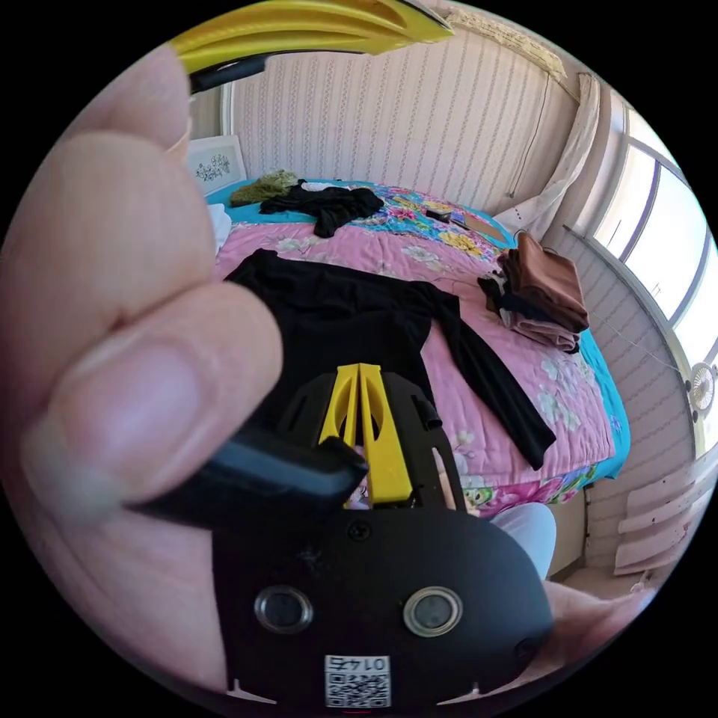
Query: what is the distance from camera to the point at [498, 401] minus the distance to the point at [502, 478]
Result: 5 cm
Query: what is distance of the point at [541, 280] to the camera
Result: 37 cm
Query: Please tell me the depth of the point at [248, 264] as seen from the camera.
Result: 44 cm
Query: i need the depth for the point at [357, 336]
Result: 40 cm
Query: If you measured from the camera, would the point at [256, 254] or the point at [471, 372] be closer?
Result: The point at [471, 372]
